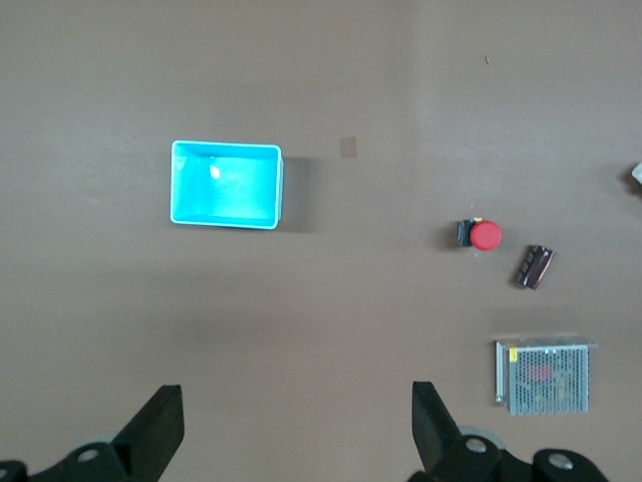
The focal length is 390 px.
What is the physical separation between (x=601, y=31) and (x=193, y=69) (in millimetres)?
574

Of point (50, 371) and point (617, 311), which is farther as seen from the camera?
point (50, 371)

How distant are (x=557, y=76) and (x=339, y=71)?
12.02 inches

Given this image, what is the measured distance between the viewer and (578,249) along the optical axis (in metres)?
0.56

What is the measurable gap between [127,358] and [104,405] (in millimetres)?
88

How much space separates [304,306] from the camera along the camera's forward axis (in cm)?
58.8

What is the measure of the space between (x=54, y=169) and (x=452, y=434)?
0.67 m

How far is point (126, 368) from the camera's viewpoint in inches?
23.98

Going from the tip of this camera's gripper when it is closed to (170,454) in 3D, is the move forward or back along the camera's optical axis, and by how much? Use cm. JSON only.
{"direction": "back", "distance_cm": 3.0}

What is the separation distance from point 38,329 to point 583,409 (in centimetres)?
83.3

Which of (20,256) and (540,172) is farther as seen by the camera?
(20,256)

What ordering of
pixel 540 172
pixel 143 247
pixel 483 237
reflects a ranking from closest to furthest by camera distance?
1. pixel 483 237
2. pixel 540 172
3. pixel 143 247

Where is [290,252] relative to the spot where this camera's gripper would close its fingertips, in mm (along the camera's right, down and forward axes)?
(-40, -52, 417)

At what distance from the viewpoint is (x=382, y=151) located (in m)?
0.56

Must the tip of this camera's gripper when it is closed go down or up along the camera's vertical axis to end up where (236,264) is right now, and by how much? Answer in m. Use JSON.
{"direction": "up", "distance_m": 0.033}

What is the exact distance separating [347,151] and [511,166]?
235 mm

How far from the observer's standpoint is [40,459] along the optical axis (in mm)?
631

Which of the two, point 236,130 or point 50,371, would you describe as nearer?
point 236,130

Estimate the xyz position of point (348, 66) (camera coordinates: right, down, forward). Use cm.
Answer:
(3.5, -25.4, 55.1)

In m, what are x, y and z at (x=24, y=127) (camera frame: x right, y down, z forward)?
(-0.451, -0.178, 0.580)

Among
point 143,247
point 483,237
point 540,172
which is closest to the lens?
point 483,237

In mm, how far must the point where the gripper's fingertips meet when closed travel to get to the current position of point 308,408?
478

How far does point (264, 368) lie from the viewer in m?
0.60

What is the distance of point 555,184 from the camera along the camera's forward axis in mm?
554

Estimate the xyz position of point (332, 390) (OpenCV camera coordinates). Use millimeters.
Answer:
(13, 223, 598)

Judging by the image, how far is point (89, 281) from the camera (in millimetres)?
599

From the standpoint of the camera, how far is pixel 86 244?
1.946 feet
